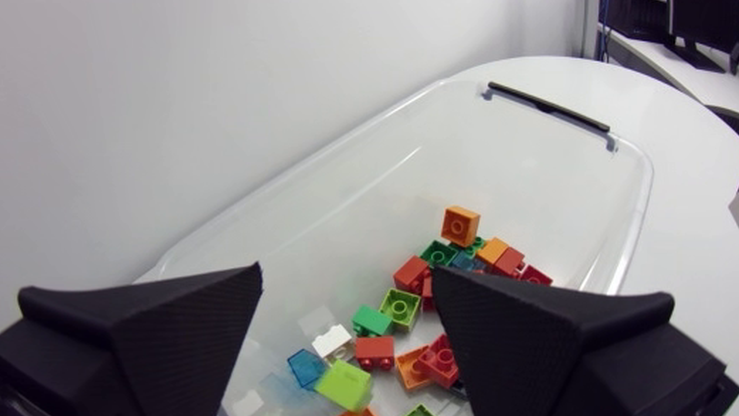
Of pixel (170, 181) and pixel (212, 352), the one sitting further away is pixel (170, 181).
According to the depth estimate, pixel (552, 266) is three hundred three millimetres from the camera.
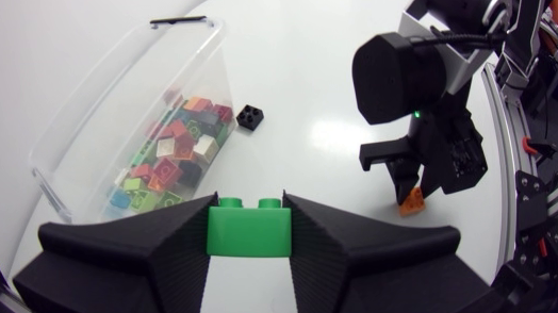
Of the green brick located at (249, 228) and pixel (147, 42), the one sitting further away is pixel (147, 42).
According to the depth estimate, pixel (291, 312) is two hundred forty-seven millimetres from the camera.
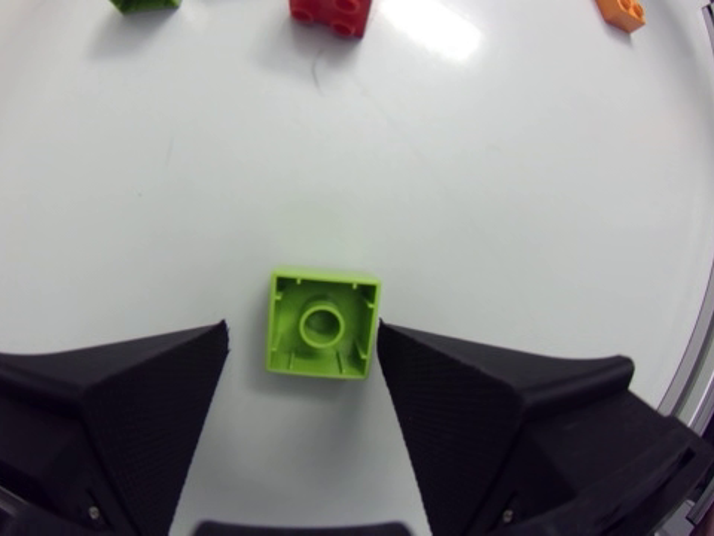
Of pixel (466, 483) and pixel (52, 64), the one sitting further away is pixel (52, 64).
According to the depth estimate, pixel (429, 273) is one hundred twenty-three millimetres from the camera.
